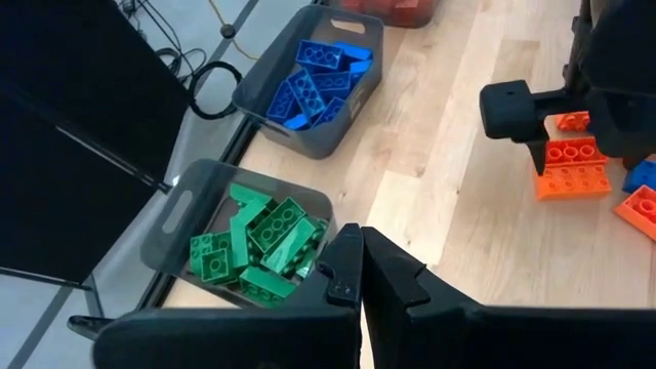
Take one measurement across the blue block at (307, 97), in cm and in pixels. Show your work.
True size: about 6.8 cm
Endpoints: (295, 73), (317, 114)
Size in pixels = sqrt((317 - 295)^2 + (114 - 73)^2) = 47 px
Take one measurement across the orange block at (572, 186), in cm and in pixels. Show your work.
True size: about 3.5 cm
Endpoints: (571, 166), (574, 198)
Size in pixels = sqrt((574 - 571)^2 + (198 - 166)^2) = 32 px
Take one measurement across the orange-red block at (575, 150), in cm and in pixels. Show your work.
True size: about 3.0 cm
Endpoints: (575, 138), (576, 165)
Size in pixels = sqrt((576 - 575)^2 + (165 - 138)^2) = 27 px
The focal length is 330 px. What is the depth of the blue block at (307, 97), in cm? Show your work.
Distance from the camera = focal length * true size / size in pixels = 330 * 6.8 / 47 = 47.7 cm
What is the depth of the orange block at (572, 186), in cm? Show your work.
Distance from the camera = focal length * true size / size in pixels = 330 * 3.5 / 32 = 36.1 cm
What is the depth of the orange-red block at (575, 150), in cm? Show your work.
Distance from the camera = focal length * true size / size in pixels = 330 * 3.0 / 27 = 36.7 cm
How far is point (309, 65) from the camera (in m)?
0.488
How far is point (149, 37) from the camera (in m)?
2.124
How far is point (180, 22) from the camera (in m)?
2.134
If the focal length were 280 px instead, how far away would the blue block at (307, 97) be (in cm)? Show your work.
Distance from the camera = focal length * true size / size in pixels = 280 * 6.8 / 47 = 40.5 cm
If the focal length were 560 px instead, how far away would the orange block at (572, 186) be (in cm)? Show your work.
Distance from the camera = focal length * true size / size in pixels = 560 * 3.5 / 32 = 61.2 cm
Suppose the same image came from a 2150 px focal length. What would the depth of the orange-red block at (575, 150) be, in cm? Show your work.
Distance from the camera = focal length * true size / size in pixels = 2150 * 3.0 / 27 = 238.9 cm
